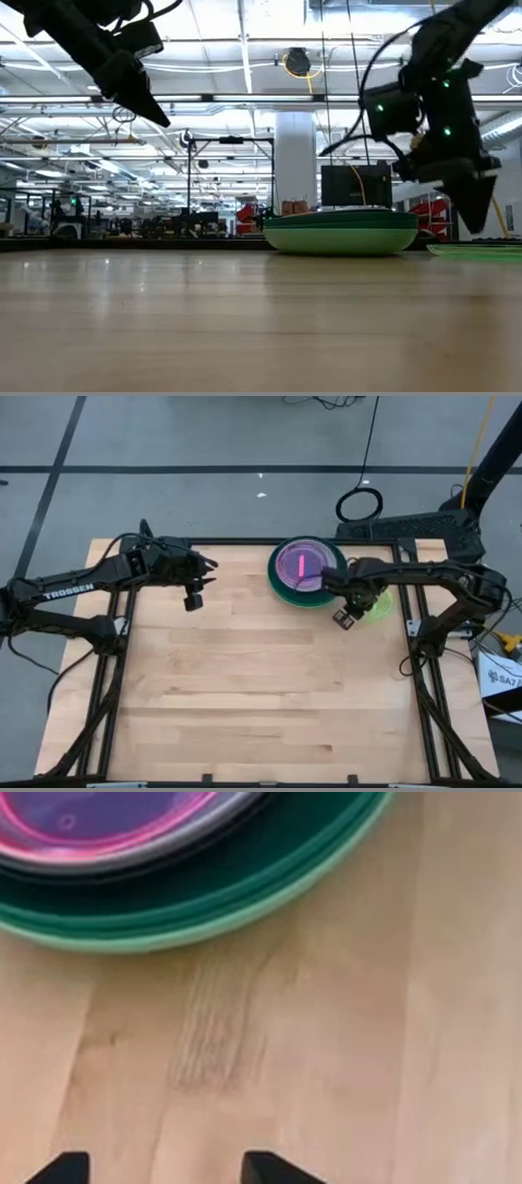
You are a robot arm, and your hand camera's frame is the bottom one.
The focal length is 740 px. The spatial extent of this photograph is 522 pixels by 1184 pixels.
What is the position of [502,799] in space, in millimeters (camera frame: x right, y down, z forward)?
(112, -89, 399)

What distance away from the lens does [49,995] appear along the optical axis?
1.186 ft

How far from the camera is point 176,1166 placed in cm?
31.0

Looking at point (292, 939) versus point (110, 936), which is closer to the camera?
point (110, 936)

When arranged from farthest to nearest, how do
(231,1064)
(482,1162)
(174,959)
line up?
(174,959) > (231,1064) > (482,1162)

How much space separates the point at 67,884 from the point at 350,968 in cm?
13.4

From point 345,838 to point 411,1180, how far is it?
0.145 metres

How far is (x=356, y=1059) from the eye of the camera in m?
0.331

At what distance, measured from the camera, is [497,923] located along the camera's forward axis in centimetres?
36.2

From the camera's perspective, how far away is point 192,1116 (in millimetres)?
322

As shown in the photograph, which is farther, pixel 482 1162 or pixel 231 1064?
pixel 231 1064

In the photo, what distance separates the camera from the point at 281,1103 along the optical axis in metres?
0.323

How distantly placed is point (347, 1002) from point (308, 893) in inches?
2.54

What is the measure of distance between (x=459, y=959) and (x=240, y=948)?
9.7cm

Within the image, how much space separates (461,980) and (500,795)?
107 millimetres

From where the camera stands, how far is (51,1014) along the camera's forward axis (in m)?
0.356

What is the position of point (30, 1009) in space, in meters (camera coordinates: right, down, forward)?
(-0.115, 0.010, 0.358)

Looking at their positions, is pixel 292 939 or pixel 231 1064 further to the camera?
pixel 292 939

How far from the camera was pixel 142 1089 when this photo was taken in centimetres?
33.1

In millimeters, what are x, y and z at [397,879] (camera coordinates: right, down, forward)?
(62, -50, 379)

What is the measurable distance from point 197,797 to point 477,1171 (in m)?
0.196

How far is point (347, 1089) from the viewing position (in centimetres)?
32.4

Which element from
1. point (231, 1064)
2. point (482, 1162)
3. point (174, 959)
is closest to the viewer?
point (482, 1162)
